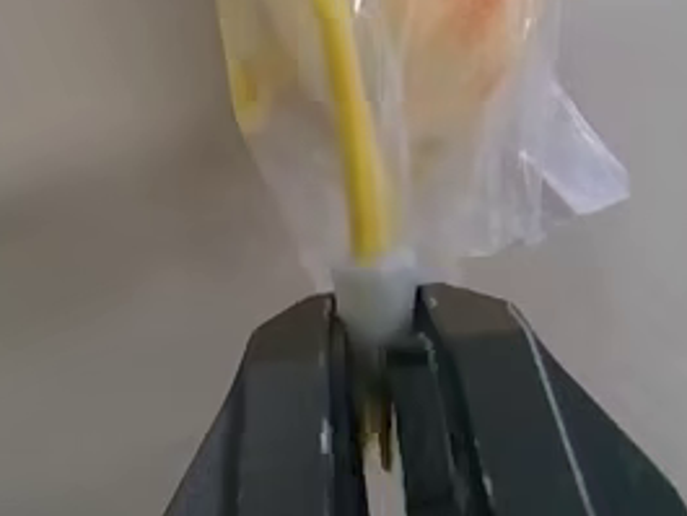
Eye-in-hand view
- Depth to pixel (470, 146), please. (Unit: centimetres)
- Somewhere near 11.4 cm.
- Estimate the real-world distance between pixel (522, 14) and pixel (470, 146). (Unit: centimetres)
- Just about 1.6 cm.
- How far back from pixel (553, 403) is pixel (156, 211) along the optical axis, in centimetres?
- 6.8 cm.
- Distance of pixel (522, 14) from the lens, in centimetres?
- The camera is 11.5 cm from pixel (522, 14).
